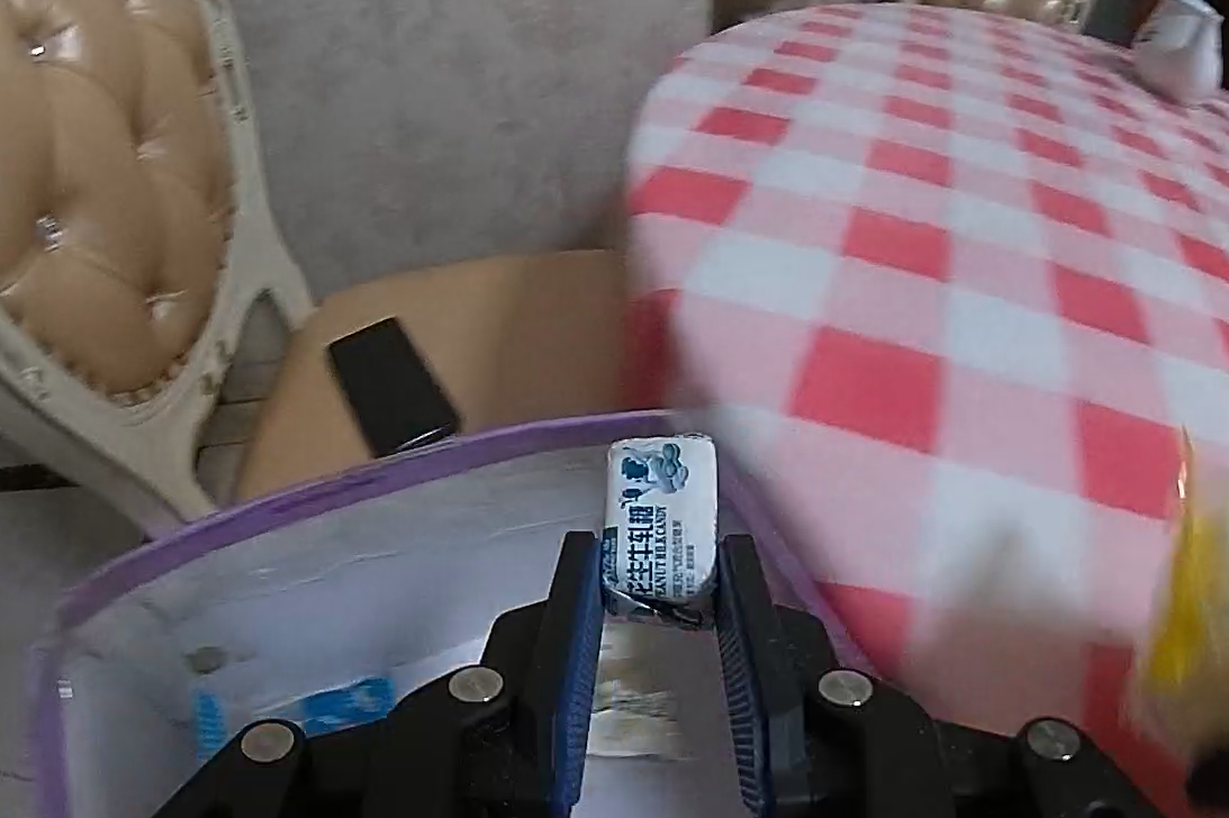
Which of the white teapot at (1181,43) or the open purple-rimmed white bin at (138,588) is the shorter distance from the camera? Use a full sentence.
Of the open purple-rimmed white bin at (138,588) and the white teapot at (1181,43), the one nearer the lens is the open purple-rimmed white bin.
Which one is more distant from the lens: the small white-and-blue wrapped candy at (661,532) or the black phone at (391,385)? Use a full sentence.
In terms of distance to the camera, between the small white-and-blue wrapped candy at (661,532) and the black phone at (391,385) the larger belongs to the black phone.
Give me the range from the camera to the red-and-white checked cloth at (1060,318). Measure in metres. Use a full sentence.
The red-and-white checked cloth at (1060,318) is at a depth of 0.276 m.
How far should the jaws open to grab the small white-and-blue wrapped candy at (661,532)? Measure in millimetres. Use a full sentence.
The small white-and-blue wrapped candy at (661,532) is approximately 20 mm in width.
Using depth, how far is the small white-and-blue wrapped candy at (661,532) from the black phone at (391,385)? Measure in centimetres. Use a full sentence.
The segment joining the small white-and-blue wrapped candy at (661,532) and the black phone at (391,385) has a length of 49.4 cm.
